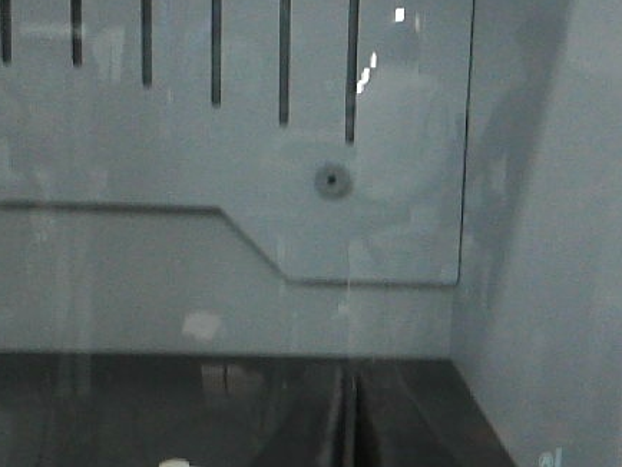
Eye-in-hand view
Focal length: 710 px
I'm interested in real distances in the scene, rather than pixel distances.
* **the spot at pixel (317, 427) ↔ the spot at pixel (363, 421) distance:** 0.8 cm
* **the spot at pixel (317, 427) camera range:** 9.4 cm
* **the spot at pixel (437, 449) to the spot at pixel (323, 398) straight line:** 2.1 cm
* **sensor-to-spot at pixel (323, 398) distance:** 10.4 cm
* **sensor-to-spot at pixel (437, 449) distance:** 8.8 cm
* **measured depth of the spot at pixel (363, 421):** 9.9 cm
